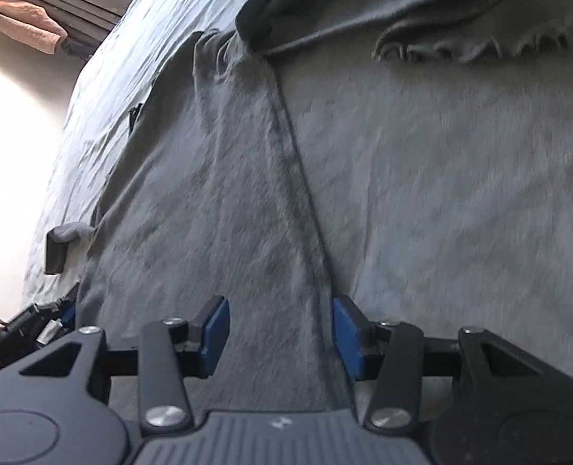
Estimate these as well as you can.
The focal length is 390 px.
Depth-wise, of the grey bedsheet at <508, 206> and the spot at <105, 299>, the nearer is the grey bedsheet at <508, 206>.
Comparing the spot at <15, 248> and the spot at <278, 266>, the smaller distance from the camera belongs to the spot at <278, 266>.
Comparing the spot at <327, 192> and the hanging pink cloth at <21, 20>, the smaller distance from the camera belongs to the spot at <327, 192>.
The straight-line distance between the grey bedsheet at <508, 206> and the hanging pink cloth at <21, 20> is 2.850 m.
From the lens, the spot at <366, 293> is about 0.147 m away.
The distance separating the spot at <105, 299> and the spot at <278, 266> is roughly 0.271 m.
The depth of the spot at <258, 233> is 0.206 m.
